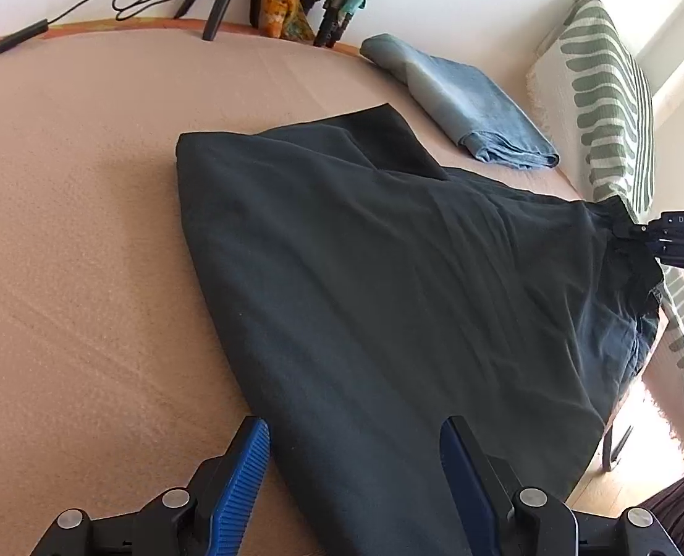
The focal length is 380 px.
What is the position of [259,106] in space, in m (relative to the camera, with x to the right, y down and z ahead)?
(-0.073, -0.152, 0.306)

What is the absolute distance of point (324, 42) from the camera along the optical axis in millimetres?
482

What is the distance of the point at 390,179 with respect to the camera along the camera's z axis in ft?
0.814

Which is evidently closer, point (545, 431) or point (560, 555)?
point (560, 555)

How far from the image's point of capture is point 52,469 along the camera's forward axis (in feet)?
0.316

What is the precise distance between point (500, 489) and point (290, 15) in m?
0.579

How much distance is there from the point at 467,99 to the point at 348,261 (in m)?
0.451

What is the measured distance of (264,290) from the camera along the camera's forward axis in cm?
16.7

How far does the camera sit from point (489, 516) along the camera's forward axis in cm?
6.5

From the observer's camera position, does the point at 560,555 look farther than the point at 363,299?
No

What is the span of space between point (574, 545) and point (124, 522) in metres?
0.097

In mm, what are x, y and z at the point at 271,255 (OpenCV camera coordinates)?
(-34, -11, 181)

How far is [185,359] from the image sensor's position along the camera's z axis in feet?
0.486

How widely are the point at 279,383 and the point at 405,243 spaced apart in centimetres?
11.7

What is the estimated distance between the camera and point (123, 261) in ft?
0.538

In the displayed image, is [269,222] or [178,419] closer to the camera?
[178,419]

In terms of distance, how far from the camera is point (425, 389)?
17.5cm

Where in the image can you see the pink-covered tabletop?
(29, 212)
